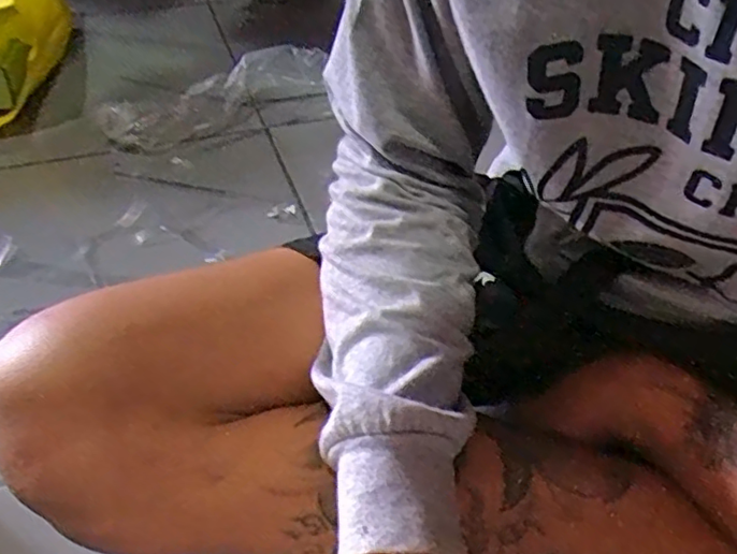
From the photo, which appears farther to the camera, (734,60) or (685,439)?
(685,439)

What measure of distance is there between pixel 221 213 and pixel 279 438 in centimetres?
35.8

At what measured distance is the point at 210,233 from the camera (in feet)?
2.014

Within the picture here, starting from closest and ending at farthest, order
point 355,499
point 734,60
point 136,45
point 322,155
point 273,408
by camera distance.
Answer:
point 734,60 < point 355,499 < point 273,408 < point 322,155 < point 136,45

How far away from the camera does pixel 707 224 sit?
284mm

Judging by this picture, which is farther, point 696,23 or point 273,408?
point 273,408

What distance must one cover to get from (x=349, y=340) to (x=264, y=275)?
0.299 ft

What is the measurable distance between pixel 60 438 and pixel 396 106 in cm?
22.7

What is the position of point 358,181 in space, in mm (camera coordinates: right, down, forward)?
(-6, -55, 377)

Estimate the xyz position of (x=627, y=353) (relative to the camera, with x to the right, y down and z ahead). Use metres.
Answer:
(0.155, 0.046, 0.390)

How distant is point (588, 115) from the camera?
27.9 cm

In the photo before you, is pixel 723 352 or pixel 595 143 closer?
pixel 595 143

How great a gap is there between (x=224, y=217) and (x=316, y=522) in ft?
1.238

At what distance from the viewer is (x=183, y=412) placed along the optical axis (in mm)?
319

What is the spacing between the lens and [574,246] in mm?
401

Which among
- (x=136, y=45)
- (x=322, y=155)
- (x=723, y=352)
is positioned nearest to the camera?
(x=723, y=352)

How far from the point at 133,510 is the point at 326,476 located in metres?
0.091

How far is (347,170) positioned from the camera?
0.393 metres

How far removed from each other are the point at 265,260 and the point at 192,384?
0.107m

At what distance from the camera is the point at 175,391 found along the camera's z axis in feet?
1.057

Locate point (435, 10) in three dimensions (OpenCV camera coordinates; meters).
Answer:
(0.030, -0.120, 0.294)

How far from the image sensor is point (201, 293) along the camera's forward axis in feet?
1.215

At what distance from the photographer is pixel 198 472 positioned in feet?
1.025
